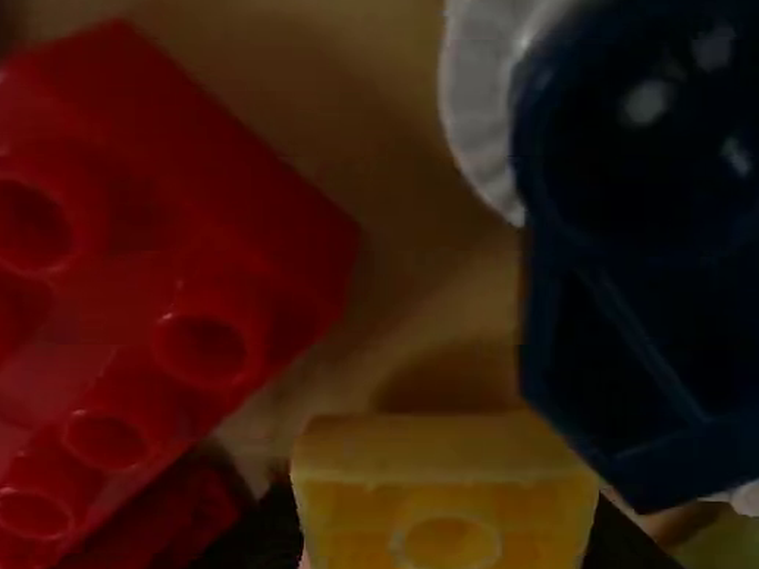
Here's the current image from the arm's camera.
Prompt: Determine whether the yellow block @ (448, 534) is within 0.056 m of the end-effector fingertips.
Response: yes

